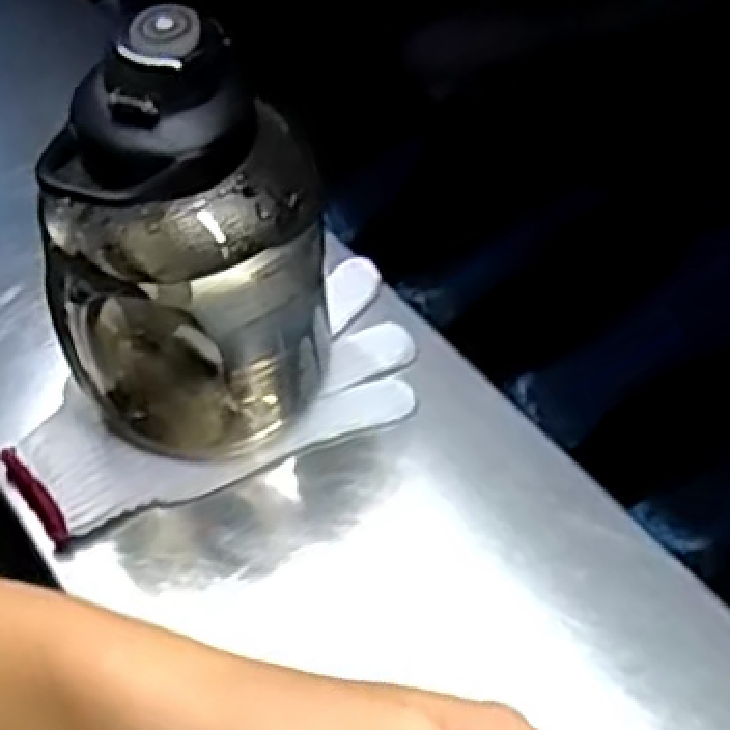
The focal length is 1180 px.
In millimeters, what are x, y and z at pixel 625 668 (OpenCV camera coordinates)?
(107, 127, 543)

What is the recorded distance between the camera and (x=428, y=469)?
1.975 feet

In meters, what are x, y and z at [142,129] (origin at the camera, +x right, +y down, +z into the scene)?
(-0.089, -0.094, 0.459)

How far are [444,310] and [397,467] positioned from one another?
0.466 ft

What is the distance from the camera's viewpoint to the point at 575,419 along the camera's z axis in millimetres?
679

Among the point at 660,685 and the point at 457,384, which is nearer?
the point at 660,685

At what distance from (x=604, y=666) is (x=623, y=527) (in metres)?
0.067

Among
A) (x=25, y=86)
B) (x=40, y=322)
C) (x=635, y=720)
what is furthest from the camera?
(x=25, y=86)

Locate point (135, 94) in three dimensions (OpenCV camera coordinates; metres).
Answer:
(-0.091, -0.108, 0.456)

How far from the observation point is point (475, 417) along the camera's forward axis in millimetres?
621

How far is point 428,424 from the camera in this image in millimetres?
618

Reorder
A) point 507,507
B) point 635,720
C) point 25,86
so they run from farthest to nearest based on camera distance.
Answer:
1. point 25,86
2. point 507,507
3. point 635,720

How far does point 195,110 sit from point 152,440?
0.194 m

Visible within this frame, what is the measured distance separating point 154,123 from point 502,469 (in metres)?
0.252

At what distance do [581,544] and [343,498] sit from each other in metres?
0.112

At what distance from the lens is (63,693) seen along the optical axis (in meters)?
0.254

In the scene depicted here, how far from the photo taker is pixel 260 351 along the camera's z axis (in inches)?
23.45

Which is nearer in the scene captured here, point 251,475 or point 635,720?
point 635,720

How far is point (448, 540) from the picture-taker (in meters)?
0.580

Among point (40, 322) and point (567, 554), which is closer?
point (567, 554)

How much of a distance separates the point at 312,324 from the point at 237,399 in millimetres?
59

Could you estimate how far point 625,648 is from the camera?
0.549 m

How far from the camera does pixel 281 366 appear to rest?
601 mm
